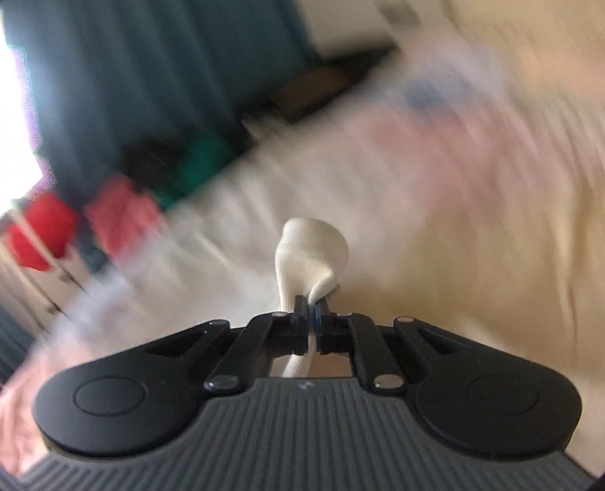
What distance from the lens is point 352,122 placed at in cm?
50.4

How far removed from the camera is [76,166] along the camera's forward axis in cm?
90.4

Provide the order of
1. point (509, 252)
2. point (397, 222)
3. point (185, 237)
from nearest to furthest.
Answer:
point (509, 252) → point (397, 222) → point (185, 237)

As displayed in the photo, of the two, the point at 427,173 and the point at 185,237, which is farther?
the point at 185,237

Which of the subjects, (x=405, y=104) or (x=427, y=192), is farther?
(x=405, y=104)

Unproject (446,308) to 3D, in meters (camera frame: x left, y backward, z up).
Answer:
(-0.104, -0.189, -0.055)

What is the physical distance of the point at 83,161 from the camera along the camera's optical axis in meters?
0.925

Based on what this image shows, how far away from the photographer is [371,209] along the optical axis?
0.299 m

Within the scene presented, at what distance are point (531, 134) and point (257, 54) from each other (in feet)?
4.572

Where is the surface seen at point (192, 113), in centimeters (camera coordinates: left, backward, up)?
(55.5, -118.5, 58.7)

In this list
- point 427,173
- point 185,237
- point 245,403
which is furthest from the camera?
point 185,237

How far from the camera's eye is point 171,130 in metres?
1.158

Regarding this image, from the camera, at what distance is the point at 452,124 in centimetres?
39.3

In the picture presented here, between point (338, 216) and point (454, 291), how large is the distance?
152 mm

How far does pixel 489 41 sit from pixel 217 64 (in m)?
1.206

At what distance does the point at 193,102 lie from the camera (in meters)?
1.166

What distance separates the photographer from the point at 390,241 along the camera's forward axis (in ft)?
0.839

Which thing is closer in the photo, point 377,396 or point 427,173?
point 377,396

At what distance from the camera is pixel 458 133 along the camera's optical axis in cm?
36.3

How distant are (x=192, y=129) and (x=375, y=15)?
1.051 metres

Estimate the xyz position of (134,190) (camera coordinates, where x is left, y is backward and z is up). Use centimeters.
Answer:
(70.1, -97.2, 18.3)

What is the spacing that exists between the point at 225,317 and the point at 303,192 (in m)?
0.190

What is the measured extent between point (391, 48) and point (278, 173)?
105.6cm
